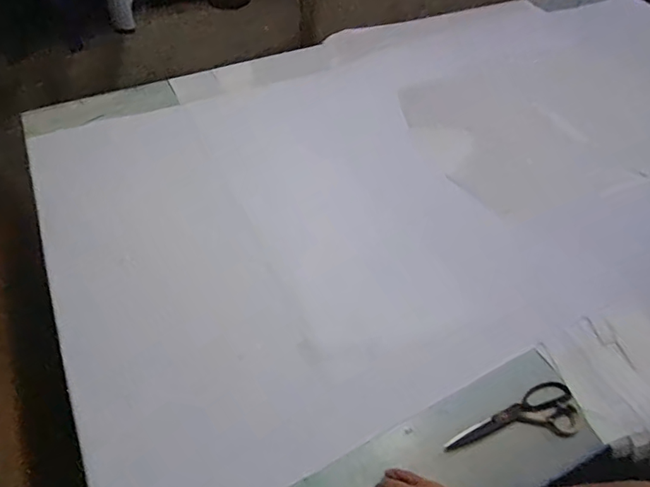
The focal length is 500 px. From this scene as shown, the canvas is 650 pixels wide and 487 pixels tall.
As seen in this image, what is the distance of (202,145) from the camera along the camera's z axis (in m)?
1.15

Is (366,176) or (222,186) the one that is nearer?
(222,186)

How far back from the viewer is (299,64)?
1.45m

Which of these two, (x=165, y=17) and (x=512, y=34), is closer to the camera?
(x=512, y=34)

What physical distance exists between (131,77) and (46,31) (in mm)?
260

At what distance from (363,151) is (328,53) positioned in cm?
34.6

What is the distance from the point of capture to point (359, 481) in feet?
2.30

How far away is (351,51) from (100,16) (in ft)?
2.42

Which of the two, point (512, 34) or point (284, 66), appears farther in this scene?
point (284, 66)

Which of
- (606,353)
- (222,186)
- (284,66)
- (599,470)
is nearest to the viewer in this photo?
(599,470)

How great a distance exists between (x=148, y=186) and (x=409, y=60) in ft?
2.50

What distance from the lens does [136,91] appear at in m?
1.24

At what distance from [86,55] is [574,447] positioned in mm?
1588

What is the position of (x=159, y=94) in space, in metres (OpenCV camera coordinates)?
(-0.418, -0.377, 1.254)

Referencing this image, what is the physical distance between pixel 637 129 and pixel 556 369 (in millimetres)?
774

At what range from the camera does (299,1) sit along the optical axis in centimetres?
181.4

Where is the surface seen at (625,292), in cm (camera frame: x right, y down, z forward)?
(96.6, 15.7, 159.7)

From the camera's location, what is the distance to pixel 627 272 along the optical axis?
1558 millimetres

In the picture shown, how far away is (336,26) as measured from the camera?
2.00m

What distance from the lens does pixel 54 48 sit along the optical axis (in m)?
1.52

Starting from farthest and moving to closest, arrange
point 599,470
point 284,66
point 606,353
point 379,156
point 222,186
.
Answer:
point 284,66
point 379,156
point 222,186
point 606,353
point 599,470

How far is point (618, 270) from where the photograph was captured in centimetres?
158.5

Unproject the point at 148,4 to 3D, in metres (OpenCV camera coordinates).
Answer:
(-0.596, -0.808, 1.675)
